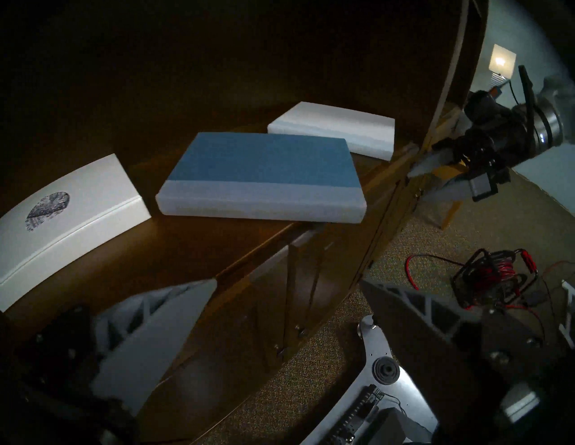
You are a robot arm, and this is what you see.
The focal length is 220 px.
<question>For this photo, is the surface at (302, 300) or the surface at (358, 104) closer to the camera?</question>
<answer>the surface at (302, 300)</answer>
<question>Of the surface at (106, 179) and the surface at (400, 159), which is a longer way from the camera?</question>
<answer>the surface at (400, 159)</answer>
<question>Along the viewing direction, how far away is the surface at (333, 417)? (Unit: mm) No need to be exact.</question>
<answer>601mm</answer>
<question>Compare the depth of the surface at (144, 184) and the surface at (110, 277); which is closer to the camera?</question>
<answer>the surface at (110, 277)</answer>
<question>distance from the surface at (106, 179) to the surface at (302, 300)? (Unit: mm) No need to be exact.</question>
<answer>368mm</answer>
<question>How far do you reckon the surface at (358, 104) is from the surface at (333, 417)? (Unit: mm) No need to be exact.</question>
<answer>927mm</answer>
